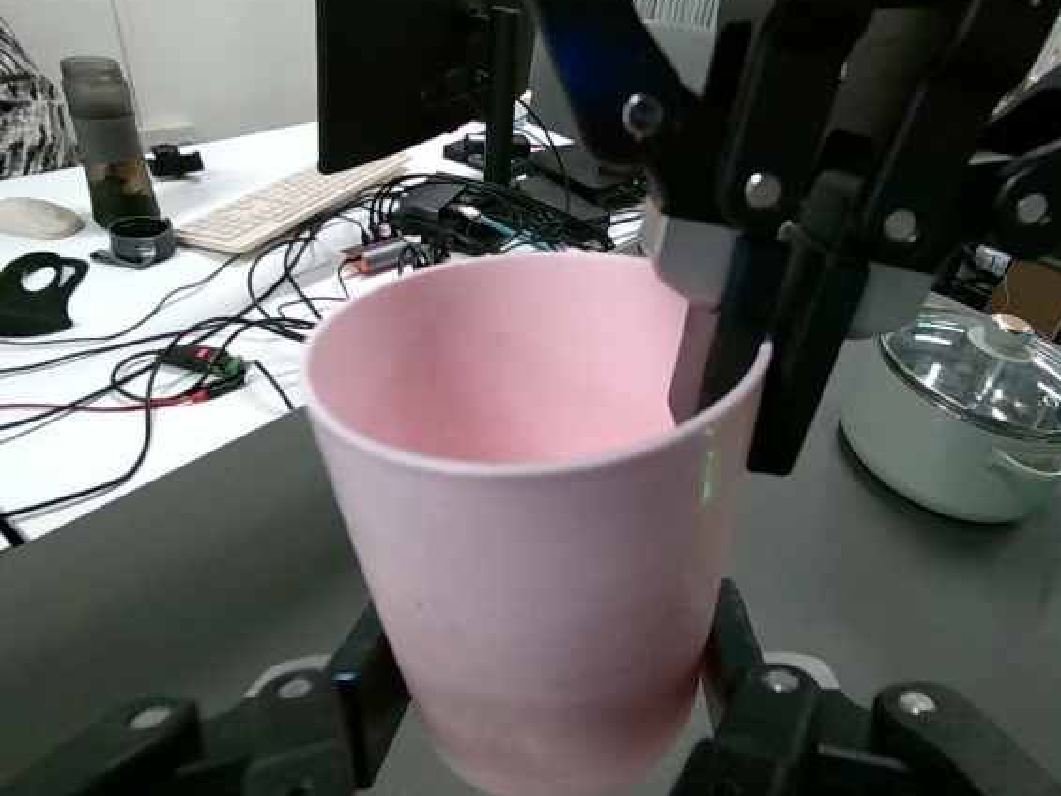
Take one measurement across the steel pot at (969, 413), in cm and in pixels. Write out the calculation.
Actual size: about 21.5 cm
Edges: (905, 497), (1031, 329)
Size in pixels = sqrt((1031 - 905)^2 + (497 - 329)^2) = 210 px
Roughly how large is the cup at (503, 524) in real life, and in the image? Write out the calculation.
Actual size: about 9.8 cm
Edges: (455, 770), (557, 254)
Size in pixels = sqrt((557 - 455)^2 + (770 - 254)^2) = 526 px
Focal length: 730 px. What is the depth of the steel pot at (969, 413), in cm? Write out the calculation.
Depth = focal length * actual size / size in pixels = 730 * 21.5 / 210 = 74.7 cm
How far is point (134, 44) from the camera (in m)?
2.002
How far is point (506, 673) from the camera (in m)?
0.106
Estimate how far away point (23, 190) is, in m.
1.028
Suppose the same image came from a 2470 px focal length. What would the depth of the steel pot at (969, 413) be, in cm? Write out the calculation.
Depth = focal length * actual size / size in pixels = 2470 * 21.5 / 210 = 252.9 cm
